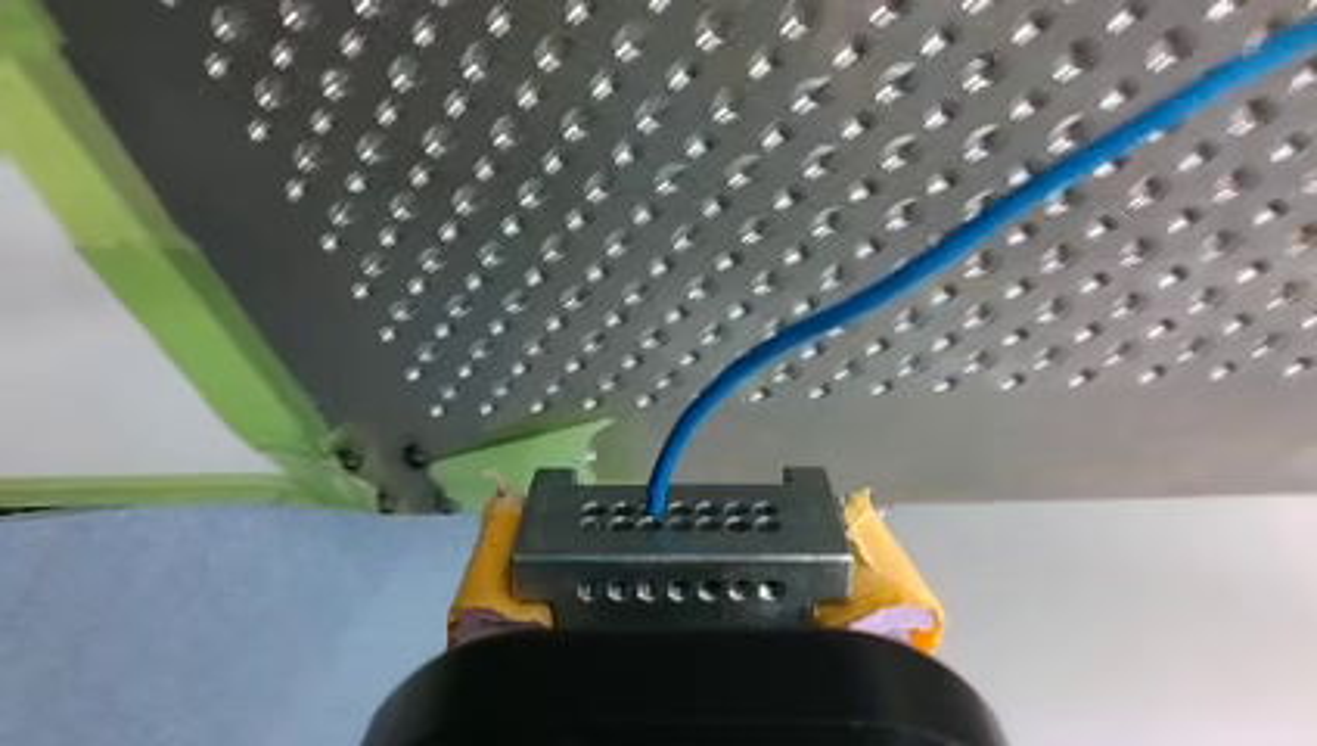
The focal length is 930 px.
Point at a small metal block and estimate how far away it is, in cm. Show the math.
Pixel: (728, 564)
Edges: (517, 548), (846, 548)
Span in pixels = 846 − 517 = 329 px
Physical span ≈ 3.8 cm
Distance = focal length × physical span / span in pixels = 930 × 3.8 / 329 = 10.7 cm
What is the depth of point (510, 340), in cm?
31.2
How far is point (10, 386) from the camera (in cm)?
38.0
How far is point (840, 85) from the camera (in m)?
0.227
